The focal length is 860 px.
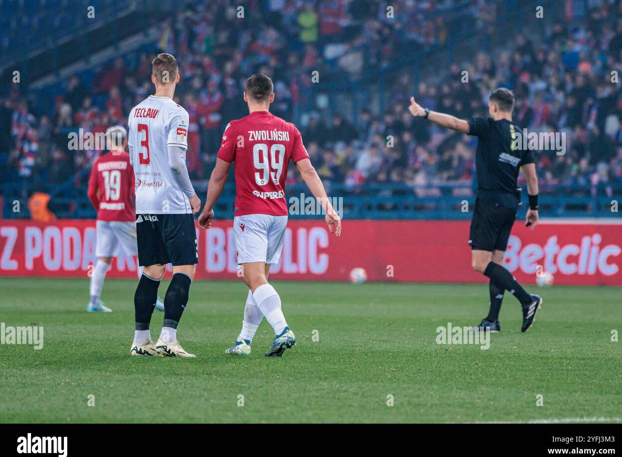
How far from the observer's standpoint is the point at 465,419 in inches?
186

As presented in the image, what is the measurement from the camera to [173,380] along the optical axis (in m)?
5.89

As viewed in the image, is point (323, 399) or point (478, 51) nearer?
point (323, 399)

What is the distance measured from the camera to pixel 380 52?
75.0ft

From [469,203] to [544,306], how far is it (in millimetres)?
6461

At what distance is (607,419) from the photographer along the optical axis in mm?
4747

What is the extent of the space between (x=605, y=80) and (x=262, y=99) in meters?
14.6

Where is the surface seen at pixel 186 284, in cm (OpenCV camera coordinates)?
(-101, 45, 700)

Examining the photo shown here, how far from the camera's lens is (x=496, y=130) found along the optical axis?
29.6 ft

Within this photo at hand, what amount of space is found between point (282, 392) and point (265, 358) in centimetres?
147

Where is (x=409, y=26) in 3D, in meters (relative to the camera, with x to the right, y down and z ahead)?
(2.64, -5.42, 23.20)

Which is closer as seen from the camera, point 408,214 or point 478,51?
point 408,214

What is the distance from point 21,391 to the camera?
552 centimetres

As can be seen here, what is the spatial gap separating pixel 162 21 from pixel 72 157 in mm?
6116

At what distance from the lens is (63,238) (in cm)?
1751

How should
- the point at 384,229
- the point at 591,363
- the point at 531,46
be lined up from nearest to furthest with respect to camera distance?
1. the point at 591,363
2. the point at 384,229
3. the point at 531,46

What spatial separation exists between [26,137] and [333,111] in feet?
26.0

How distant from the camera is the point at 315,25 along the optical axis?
77.2 feet

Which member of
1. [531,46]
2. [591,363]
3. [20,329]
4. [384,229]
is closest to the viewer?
[591,363]

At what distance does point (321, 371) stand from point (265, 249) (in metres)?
1.16

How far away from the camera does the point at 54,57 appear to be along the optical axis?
999 inches

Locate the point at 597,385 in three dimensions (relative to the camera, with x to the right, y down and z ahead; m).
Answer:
(1.96, 1.07, 5.90)

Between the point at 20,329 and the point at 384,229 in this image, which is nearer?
the point at 20,329
